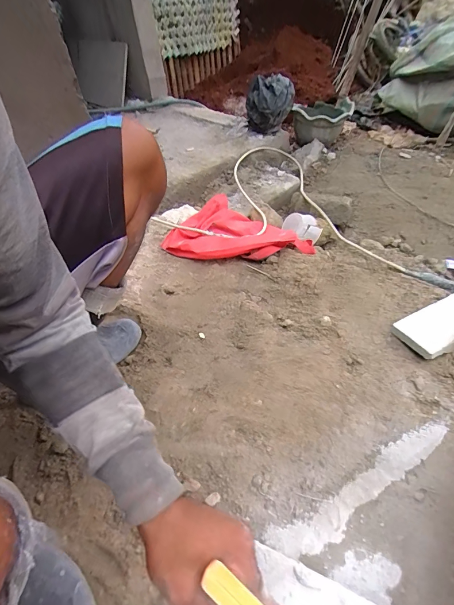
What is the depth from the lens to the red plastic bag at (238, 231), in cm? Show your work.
Opposite edges: (161, 243), (312, 243)
Actual size across the view ≈ 43.2 cm
Size in the image = 312 − 161 = 151 px
Focal length ≈ 340 px
Distance from the camera = focal length × actual size ÷ size in the image = 340 × 43.2 ÷ 151 = 97.3 cm
